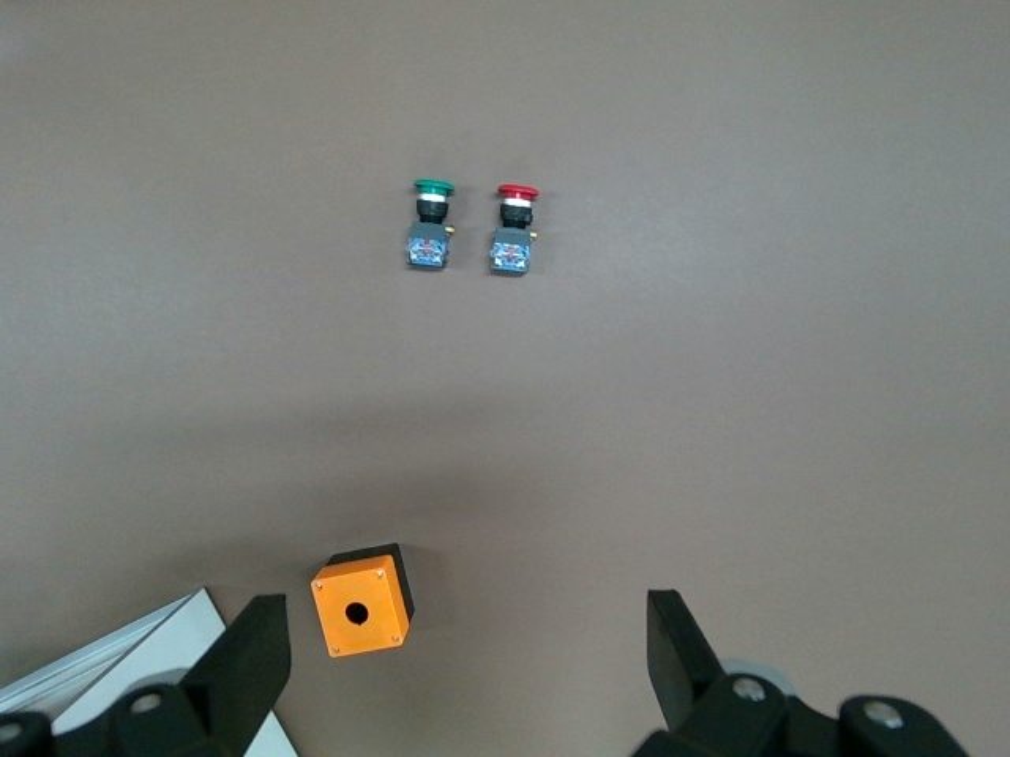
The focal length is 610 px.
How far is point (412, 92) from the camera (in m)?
0.569
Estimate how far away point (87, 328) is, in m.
0.610
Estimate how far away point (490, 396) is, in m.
0.604
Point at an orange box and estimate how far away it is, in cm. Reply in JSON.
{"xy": [363, 590], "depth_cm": 56.9}
